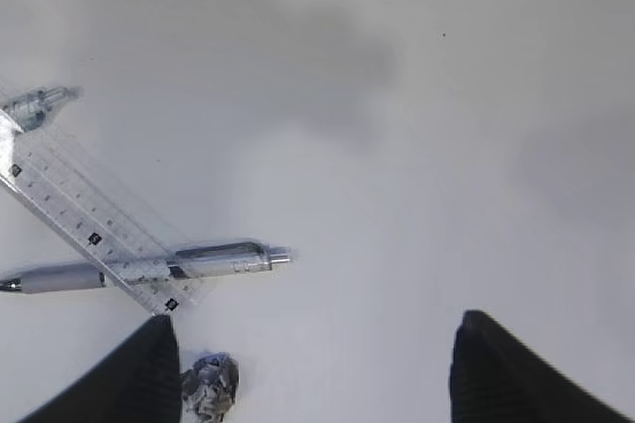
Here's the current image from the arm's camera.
Query: Along the gripper's pointing direction, would the ruler lie beyond a 10 cm advance? Yes or no?
Result: Yes
Query: what's the side-to-side gap from the fingers to the ruler
Answer in cm. Leave out the unit. Count right as positive.
Result: -13.5
